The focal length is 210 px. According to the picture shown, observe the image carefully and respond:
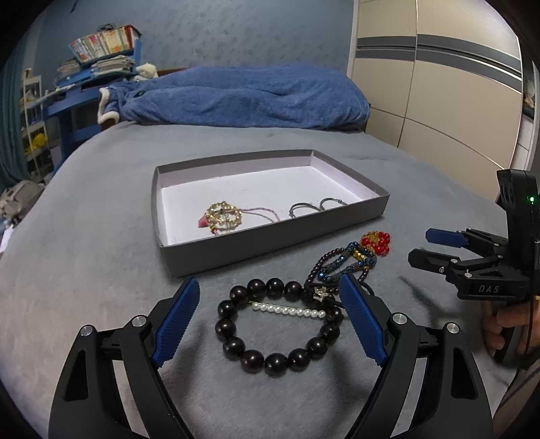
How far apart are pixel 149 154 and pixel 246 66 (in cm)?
101.3

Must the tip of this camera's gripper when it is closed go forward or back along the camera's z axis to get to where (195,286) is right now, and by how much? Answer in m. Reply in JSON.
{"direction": "back", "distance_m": 0.022}

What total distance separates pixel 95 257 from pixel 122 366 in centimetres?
12.5

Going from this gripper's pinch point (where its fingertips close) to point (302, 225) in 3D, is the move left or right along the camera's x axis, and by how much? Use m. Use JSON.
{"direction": "right", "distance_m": 0.031}

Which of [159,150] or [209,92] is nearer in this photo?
[159,150]

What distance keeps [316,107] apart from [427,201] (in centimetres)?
75.5

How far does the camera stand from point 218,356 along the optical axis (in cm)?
11.2

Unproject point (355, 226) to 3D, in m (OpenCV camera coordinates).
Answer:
(0.109, 0.004, 0.252)

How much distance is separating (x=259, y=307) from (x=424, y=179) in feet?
2.048

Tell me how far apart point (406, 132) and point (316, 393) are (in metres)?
1.703

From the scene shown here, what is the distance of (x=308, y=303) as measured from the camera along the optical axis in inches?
6.07

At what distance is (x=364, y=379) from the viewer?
0.099 meters

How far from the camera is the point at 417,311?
5.70 inches

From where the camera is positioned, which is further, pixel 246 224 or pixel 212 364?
pixel 246 224

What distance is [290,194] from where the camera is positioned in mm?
300

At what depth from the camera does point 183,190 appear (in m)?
0.282

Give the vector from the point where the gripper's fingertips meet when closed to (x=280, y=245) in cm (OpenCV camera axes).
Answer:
(1.0, -1.4, 6.7)

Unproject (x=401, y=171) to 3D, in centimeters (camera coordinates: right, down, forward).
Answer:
(39.6, -15.7, 52.3)

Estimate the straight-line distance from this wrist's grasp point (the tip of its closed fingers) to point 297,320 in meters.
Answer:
0.044

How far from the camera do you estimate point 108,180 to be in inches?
11.72

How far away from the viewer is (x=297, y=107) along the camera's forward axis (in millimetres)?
909

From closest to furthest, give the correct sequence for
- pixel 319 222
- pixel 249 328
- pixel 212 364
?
pixel 212 364 → pixel 249 328 → pixel 319 222

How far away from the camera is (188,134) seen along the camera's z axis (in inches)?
23.53

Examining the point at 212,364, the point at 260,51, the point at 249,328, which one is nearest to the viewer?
the point at 212,364

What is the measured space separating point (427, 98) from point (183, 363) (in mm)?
1718

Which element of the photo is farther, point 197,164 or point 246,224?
point 197,164

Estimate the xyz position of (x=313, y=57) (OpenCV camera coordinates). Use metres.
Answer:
(0.402, -1.534, 1.442)
